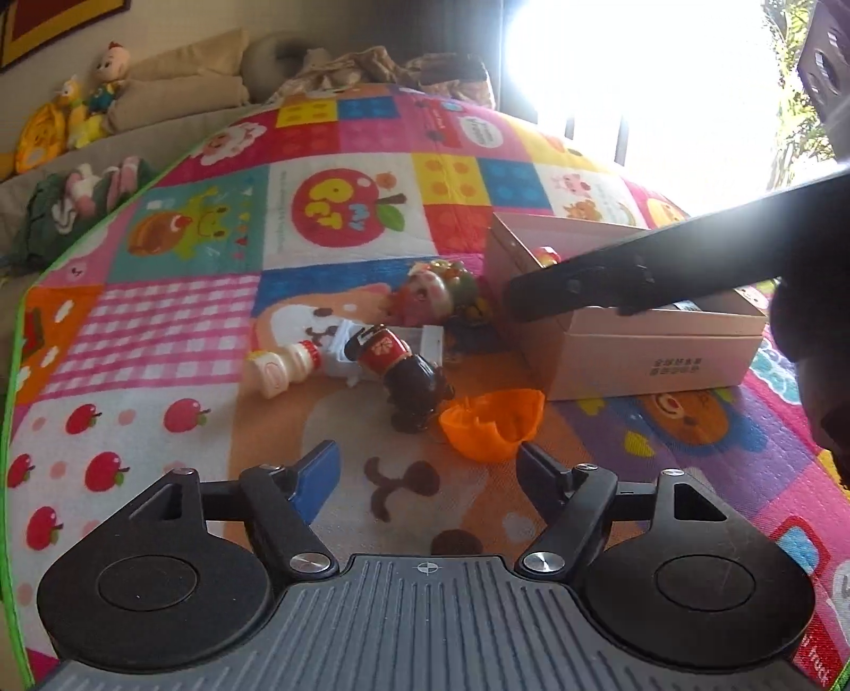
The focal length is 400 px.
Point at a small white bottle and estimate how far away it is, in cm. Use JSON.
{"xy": [293, 363], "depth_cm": 23.5}
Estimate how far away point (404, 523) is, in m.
0.172
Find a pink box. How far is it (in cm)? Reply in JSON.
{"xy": [591, 351], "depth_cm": 22.4}
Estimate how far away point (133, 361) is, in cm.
25.1
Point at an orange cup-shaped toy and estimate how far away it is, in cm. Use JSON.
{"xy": [485, 428], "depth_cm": 19.0}
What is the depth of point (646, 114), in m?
2.026
